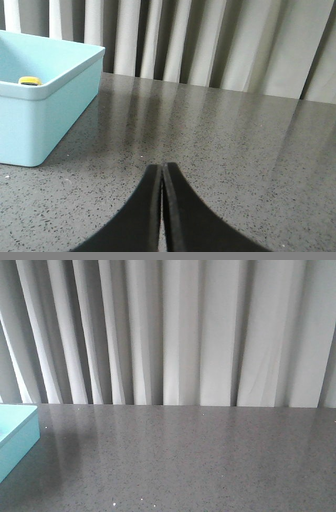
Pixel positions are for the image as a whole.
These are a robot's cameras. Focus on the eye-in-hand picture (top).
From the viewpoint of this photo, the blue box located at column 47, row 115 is 11 inches away.
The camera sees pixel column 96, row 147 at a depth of 15 inches.
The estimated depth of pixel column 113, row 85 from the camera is 26 inches.
